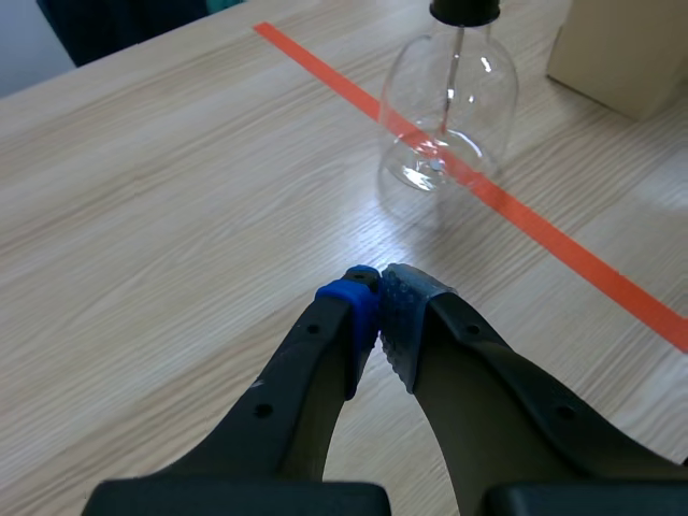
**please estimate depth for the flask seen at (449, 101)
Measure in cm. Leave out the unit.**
26.2

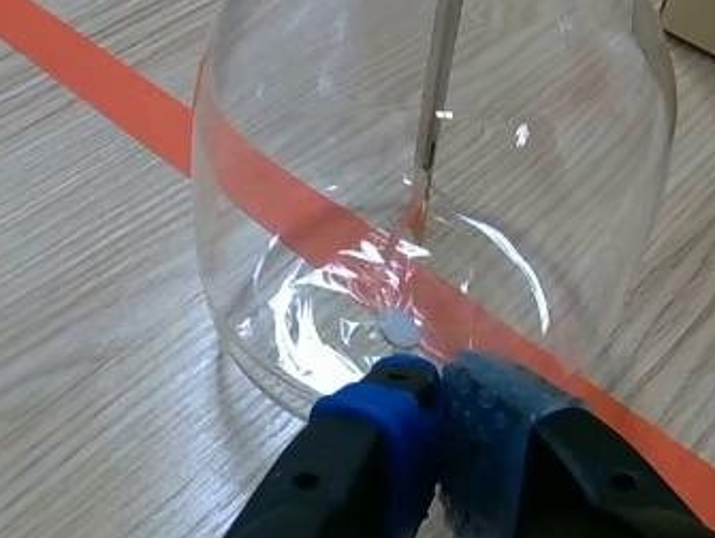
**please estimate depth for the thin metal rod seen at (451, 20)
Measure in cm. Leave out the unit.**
12.8

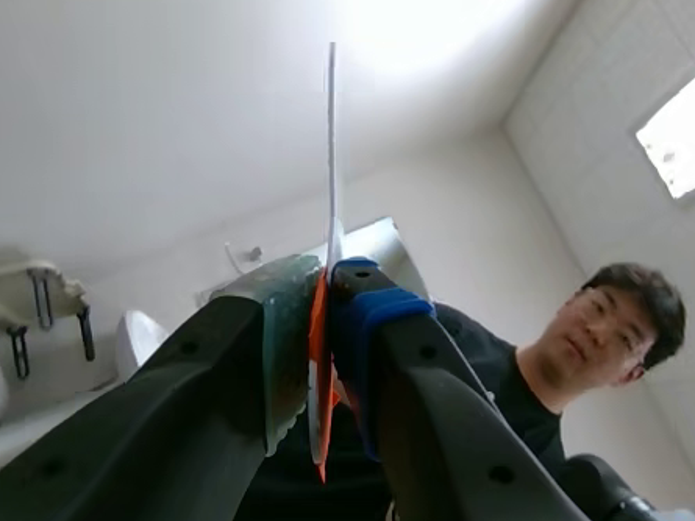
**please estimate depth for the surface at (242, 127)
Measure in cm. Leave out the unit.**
184.7

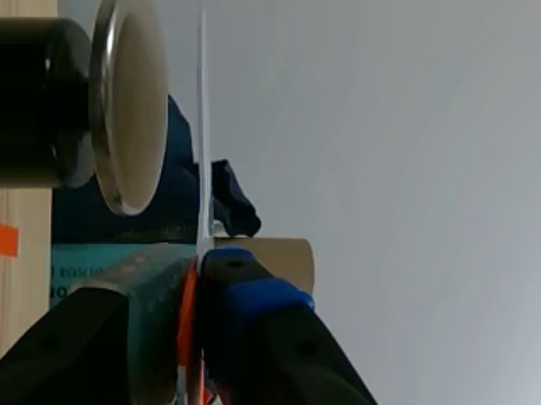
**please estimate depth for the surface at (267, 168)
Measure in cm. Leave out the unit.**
108.4

